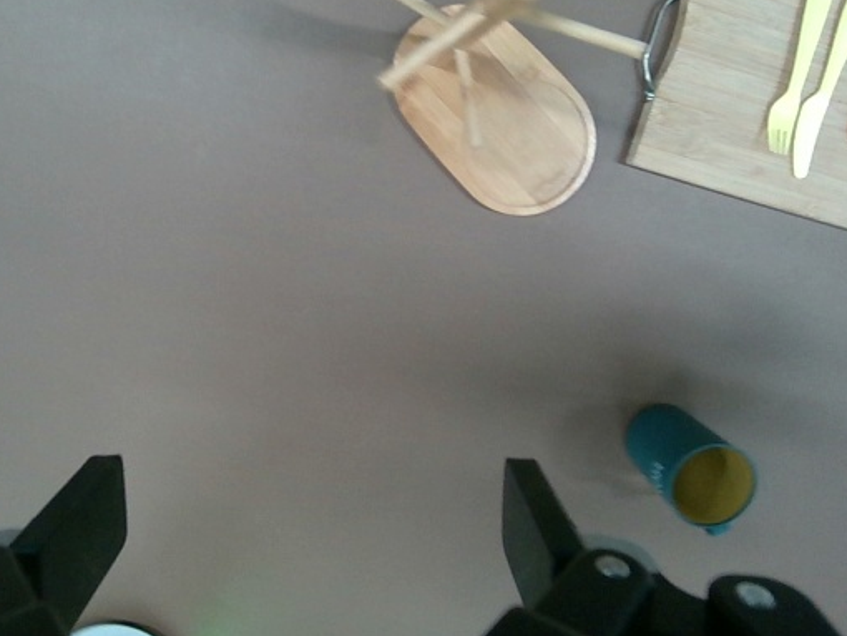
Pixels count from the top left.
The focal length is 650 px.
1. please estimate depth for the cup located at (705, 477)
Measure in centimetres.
61.1
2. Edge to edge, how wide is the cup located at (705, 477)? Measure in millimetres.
75
